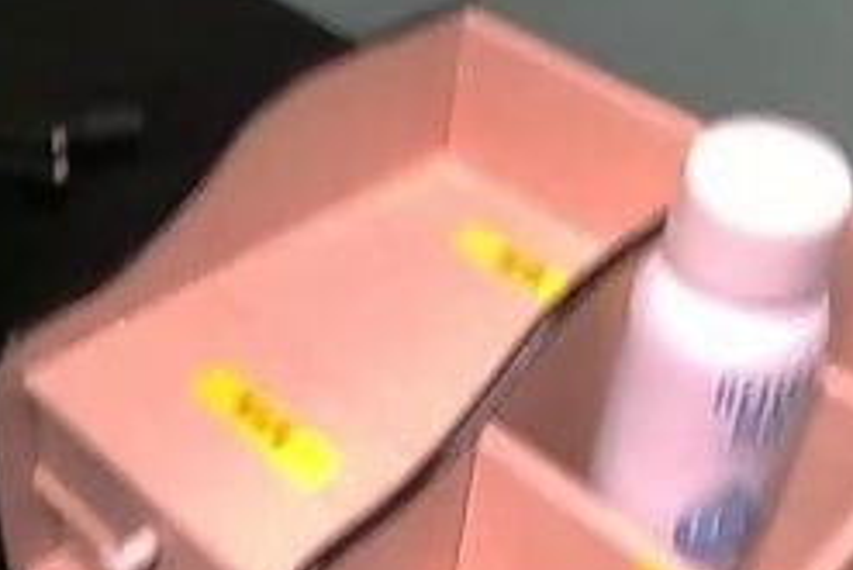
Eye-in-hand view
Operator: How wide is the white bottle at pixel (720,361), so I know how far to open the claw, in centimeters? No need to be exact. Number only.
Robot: 4
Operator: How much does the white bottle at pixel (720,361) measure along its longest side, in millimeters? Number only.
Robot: 102
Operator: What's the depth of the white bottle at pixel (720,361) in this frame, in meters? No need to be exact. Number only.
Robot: 0.28
